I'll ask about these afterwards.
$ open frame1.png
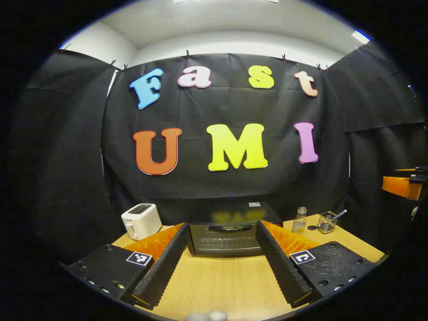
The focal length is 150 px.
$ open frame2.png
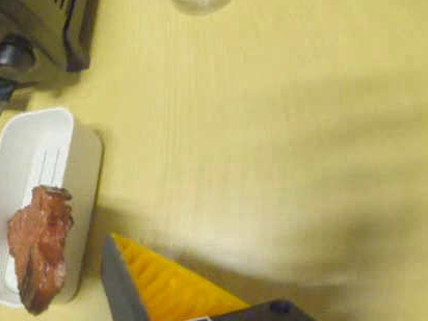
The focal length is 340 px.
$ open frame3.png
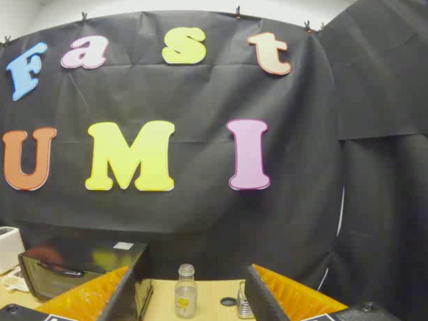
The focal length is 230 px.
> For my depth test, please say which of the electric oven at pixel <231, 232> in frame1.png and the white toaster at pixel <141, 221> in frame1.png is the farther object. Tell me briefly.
Probably the white toaster.
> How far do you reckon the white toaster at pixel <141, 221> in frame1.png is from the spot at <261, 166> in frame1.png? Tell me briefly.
Somewhere around 26.9 inches.
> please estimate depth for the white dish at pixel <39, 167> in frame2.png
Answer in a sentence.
Its depth is about 8.4 inches.
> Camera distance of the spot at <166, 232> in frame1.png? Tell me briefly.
Roughly 4.6 inches.
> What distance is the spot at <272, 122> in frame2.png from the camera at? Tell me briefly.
8.2 inches or so.
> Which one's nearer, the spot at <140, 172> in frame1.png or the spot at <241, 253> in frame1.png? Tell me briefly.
Closer: the spot at <241, 253> in frame1.png
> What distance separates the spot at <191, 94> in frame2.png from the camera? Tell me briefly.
9.2 inches, roughly.
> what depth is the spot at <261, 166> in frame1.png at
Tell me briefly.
Depth: 29.8 inches.
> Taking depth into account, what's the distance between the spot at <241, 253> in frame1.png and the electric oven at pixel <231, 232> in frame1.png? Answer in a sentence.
My estimate is 5.0 inches.
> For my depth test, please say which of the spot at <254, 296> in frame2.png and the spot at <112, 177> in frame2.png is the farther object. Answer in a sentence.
I think the spot at <112, 177> in frame2.png.
